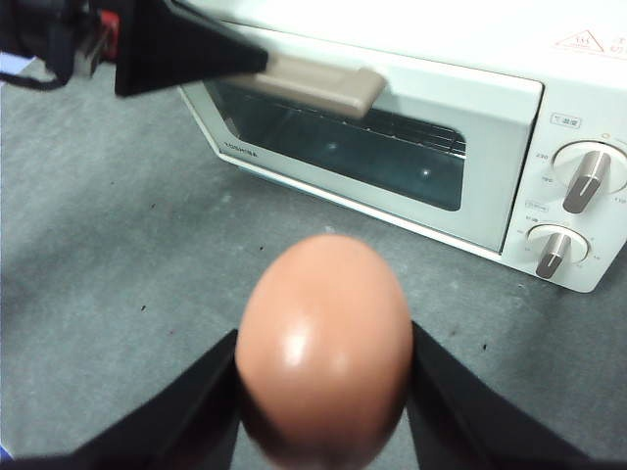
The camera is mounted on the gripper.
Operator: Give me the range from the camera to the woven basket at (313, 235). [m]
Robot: No woven basket in view, so I can't say.
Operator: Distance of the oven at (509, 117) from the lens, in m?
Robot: Roughly 0.231 metres from the viewpoint.
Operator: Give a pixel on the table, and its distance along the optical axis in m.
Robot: (117, 246), 0.464 metres
